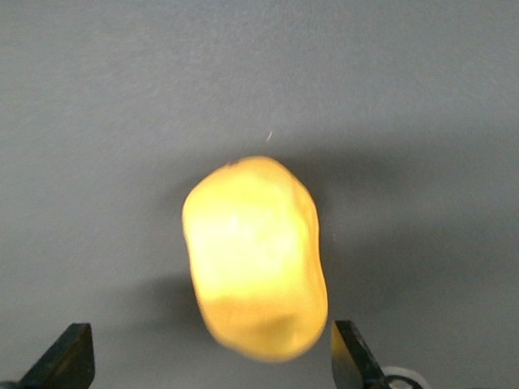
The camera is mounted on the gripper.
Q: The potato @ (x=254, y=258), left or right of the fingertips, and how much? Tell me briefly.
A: Estimate: 1.6cm right.
